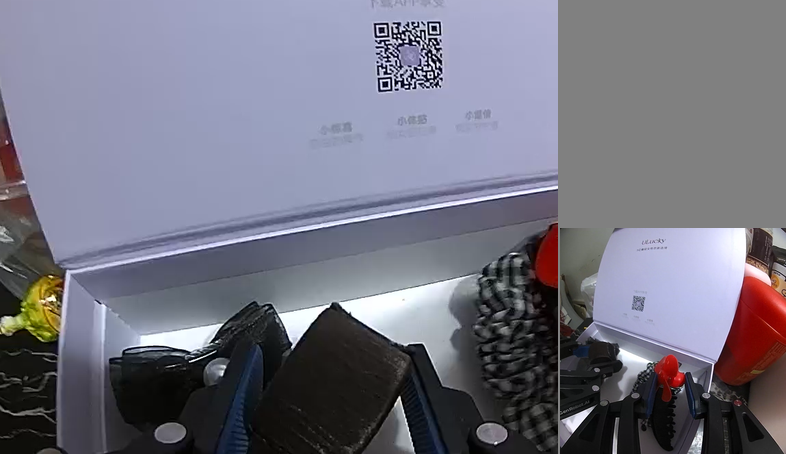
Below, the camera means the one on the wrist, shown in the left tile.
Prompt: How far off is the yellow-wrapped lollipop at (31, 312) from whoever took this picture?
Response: Close to 15.6cm.

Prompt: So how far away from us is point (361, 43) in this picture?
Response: 9.7cm.

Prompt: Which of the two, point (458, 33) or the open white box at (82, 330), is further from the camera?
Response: The open white box at (82, 330) lies farther out.

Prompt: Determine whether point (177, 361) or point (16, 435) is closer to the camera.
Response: Point (177, 361) is nearer the lens.

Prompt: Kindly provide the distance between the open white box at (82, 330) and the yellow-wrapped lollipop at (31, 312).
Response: 5.8cm

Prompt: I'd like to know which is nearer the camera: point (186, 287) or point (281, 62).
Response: Point (281, 62), I think.

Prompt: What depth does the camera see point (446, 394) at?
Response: Around 8.7cm.

